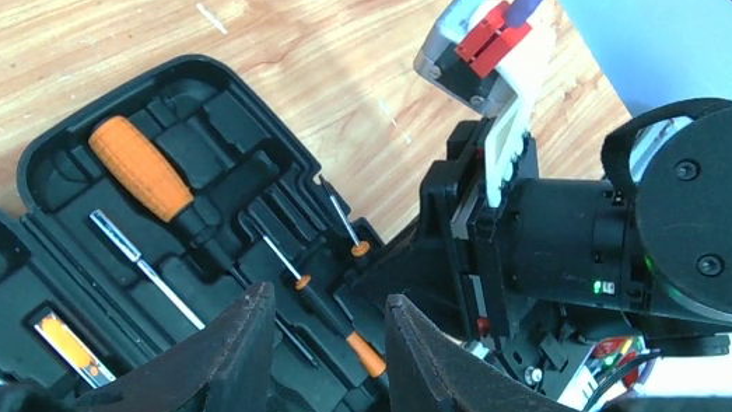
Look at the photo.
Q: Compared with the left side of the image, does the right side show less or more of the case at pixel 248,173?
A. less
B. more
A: A.
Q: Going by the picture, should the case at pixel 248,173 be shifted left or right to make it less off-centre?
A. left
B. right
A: B.
